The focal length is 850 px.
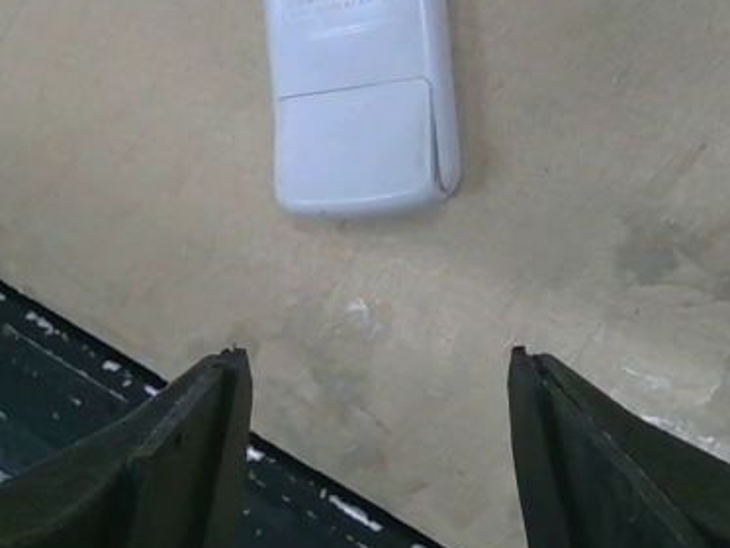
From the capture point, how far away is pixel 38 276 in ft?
1.05

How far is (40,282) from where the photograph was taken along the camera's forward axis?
1.049ft

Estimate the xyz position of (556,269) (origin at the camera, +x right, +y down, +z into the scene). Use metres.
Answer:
(0.054, -0.002, 0.237)

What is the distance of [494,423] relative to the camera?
0.25 metres

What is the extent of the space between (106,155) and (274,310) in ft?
0.28

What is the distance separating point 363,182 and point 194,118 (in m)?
0.08

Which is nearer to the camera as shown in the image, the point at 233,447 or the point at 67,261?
the point at 233,447

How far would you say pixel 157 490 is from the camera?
0.312ft

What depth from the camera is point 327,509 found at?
10.84 inches

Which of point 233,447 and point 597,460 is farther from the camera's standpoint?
point 233,447

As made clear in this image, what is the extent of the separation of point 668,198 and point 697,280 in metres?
0.02

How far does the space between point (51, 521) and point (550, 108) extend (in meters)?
0.19

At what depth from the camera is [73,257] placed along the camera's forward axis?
311 mm

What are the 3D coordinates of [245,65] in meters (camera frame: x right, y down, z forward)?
(-0.038, -0.067, 0.271)

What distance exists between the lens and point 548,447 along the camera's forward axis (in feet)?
0.40

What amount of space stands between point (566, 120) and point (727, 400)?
8.5 cm

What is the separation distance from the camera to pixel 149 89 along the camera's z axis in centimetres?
28.8

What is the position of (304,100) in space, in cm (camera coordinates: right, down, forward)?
(-1.7, -5.0, 24.3)

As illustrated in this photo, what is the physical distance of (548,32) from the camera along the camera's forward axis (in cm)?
22.9

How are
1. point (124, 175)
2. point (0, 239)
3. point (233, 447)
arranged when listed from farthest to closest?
point (0, 239) > point (124, 175) > point (233, 447)

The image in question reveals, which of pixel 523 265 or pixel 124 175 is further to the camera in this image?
pixel 124 175

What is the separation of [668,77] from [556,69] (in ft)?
0.10

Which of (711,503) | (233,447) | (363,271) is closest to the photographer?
(711,503)
